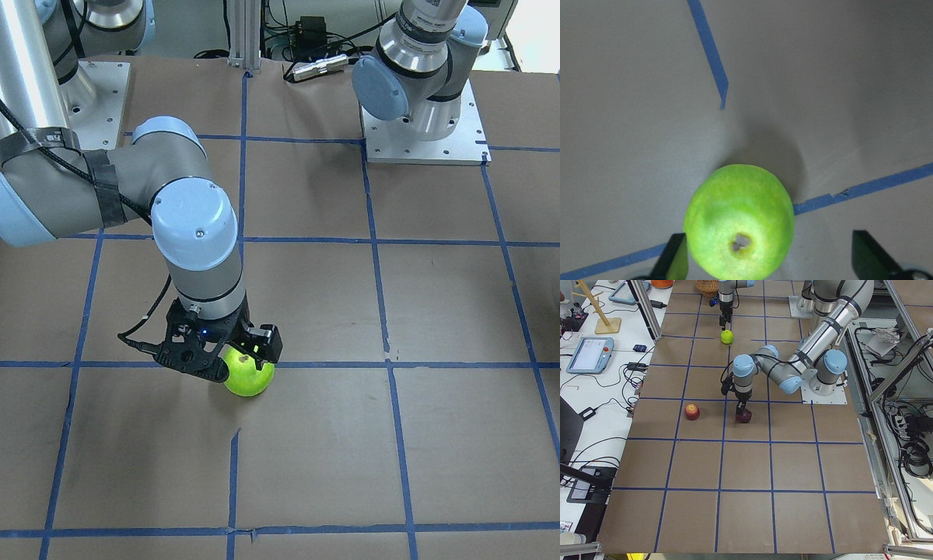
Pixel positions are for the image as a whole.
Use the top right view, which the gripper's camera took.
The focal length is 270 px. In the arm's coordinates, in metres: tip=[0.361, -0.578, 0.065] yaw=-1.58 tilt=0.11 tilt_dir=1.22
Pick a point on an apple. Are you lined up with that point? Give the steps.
Apple: pixel (739, 222)
Where the gripper would land: (767, 234)
Gap right in the picture: about -0.016 m
Gap up in the picture: about 0.009 m
Picture right, in the arm's axes = (cos(yaw), sin(yaw)) = (cos(-1.58), sin(-1.58)) = (-0.009, -1.000)
Picture up, in the arm's axes = (-sin(yaw), cos(yaw)) = (1.000, -0.009)
Move = gap right * picture right + gap up * picture up = -0.016 * (-0.009, -1.000) + 0.009 * (1.000, -0.009) = (0.009, 0.016) m
New position = tip + move = (0.361, -0.578) + (0.009, 0.016) = (0.370, -0.562) m
Distance to move = sqrt(0.009^2 + 0.016^2) = 0.018 m
Lined up (within 0.02 m)? 0.018 < 0.02, so yes
